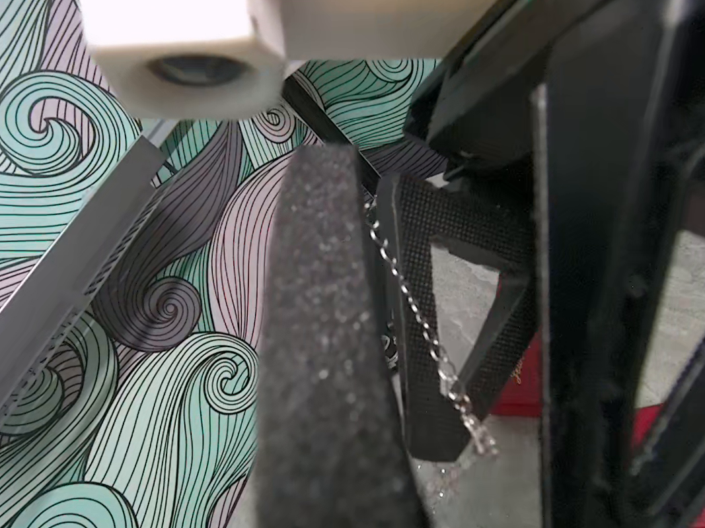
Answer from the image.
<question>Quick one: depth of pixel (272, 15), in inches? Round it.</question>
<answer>About 3 inches.</answer>
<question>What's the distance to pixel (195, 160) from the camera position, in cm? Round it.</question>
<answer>About 73 centimetres.</answer>
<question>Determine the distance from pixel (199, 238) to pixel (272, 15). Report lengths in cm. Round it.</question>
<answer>About 68 centimetres.</answer>
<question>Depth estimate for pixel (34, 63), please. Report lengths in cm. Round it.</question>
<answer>About 60 centimetres.</answer>
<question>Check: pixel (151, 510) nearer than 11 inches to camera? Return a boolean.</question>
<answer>False</answer>
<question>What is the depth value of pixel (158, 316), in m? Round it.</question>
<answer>About 0.67 metres.</answer>
